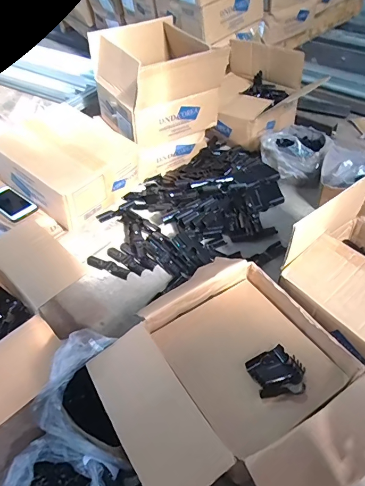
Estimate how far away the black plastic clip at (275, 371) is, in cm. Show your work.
Edge pixels: (276, 345), (301, 394)
True size ≈ 10.2 cm
Size in pixels = √((301 − 276)² + (394 − 345)²) = 55 px
Focal length ≈ 380 px
Depth = focal length × true size / size in pixels = 380 × 10.2 / 55 = 70.5 cm
